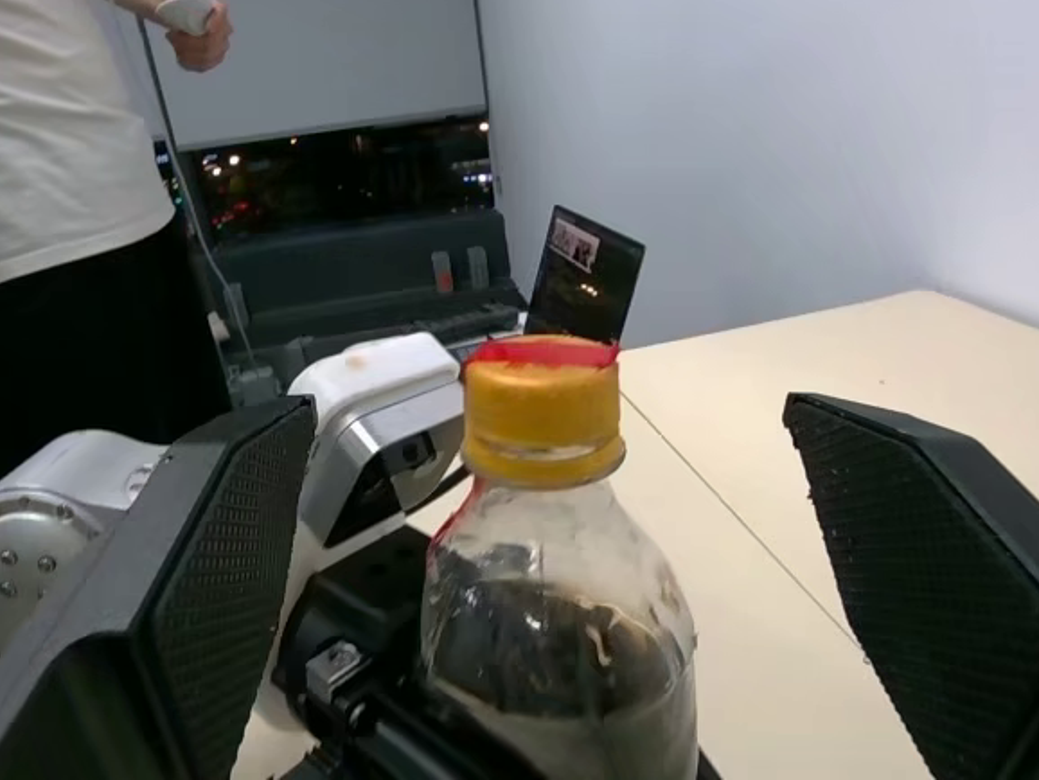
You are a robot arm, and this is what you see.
Q: Compare the depth of the person and the yellow cap; which is closer to the camera?
A: The yellow cap.
Q: Does the yellow cap fit in 1 cm of space side to side? Yes or no?
A: No.
